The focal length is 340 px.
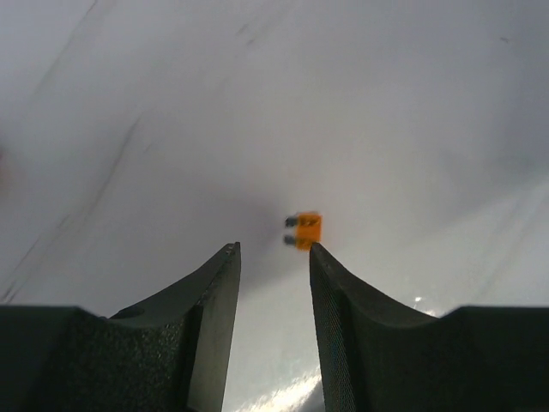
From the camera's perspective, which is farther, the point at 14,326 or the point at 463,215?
the point at 463,215

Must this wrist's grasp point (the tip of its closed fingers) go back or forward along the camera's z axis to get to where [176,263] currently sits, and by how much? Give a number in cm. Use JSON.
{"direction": "forward", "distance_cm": 2.0}

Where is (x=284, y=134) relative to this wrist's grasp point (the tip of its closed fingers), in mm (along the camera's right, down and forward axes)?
(11, -56, 24)

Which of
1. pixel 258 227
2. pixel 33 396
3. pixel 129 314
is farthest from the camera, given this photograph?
pixel 258 227

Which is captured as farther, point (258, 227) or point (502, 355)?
point (258, 227)

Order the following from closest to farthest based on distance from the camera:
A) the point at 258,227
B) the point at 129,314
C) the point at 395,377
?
the point at 395,377, the point at 129,314, the point at 258,227

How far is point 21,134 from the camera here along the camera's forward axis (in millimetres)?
163

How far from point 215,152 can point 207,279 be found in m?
0.087

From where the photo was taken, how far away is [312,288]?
0.445 feet

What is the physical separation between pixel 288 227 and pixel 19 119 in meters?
0.143

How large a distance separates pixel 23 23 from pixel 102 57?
4.0 cm

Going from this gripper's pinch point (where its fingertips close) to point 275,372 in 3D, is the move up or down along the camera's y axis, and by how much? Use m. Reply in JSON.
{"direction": "down", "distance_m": 0.068}

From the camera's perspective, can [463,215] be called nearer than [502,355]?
No

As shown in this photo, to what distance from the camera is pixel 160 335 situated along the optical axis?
0.051 metres

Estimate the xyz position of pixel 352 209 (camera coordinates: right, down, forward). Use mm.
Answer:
(41, 1, 177)

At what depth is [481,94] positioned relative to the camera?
182mm

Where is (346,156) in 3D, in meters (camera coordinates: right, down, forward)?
(0.038, -0.027, 0.176)

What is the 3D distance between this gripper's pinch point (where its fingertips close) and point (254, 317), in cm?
4.6

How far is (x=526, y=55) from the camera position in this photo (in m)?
0.184

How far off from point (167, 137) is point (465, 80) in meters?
0.162

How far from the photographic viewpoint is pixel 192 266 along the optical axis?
17.1cm

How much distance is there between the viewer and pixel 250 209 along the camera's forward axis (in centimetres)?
17.3

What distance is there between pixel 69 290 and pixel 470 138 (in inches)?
8.83

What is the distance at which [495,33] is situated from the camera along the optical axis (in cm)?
18.3

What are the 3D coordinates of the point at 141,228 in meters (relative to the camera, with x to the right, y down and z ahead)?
(-0.067, 0.011, 0.168)

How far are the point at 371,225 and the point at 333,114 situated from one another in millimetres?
62

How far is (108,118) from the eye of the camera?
166mm
